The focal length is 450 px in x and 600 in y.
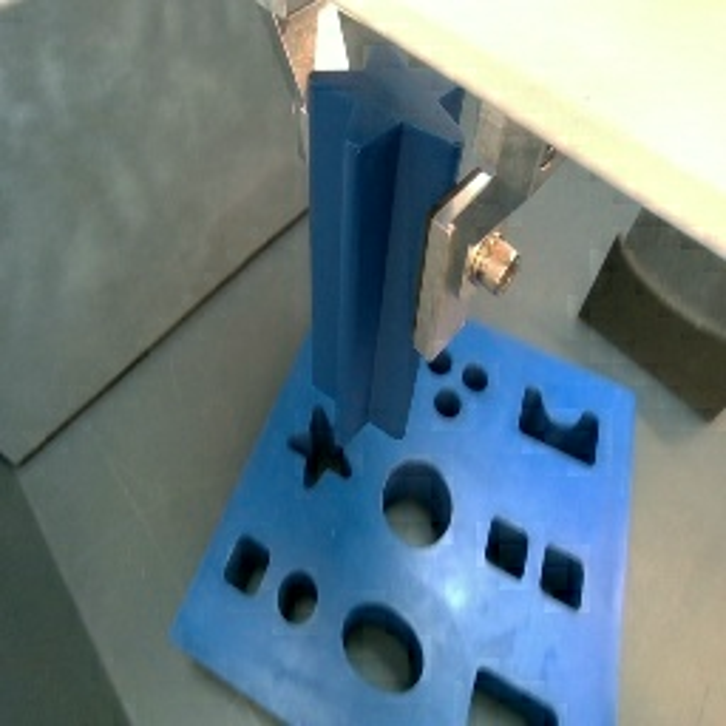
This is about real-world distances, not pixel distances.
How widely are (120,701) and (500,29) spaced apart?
32.6 cm

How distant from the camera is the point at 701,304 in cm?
39.6

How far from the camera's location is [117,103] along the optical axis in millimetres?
356

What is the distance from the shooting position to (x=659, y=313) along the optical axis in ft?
1.130

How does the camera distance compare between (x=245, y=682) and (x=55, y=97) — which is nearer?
(x=245, y=682)

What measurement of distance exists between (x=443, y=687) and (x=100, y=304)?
32.7cm

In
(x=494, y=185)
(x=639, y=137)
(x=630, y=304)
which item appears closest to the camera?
(x=639, y=137)

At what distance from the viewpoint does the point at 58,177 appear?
0.337 meters

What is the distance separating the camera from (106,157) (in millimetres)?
354

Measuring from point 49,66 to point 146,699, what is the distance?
344 millimetres

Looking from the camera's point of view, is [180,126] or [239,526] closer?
[239,526]

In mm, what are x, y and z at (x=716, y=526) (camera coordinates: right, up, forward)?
(263, -87, 319)

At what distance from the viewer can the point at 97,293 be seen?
1.169ft

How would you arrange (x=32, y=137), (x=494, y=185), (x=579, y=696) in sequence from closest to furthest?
(x=494, y=185) < (x=579, y=696) < (x=32, y=137)

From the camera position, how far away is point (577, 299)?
1.349 feet

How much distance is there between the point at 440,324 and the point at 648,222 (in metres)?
0.386

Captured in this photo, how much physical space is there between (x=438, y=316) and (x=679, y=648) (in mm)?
284

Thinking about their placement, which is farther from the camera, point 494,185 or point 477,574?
point 477,574

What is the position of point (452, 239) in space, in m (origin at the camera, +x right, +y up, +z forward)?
(0.024, 0.024, 0.111)

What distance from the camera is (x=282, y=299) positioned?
1.343 feet

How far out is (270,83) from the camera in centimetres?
42.4

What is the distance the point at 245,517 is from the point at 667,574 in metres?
0.288

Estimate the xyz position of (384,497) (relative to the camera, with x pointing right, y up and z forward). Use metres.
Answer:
(0.020, -0.065, 0.294)
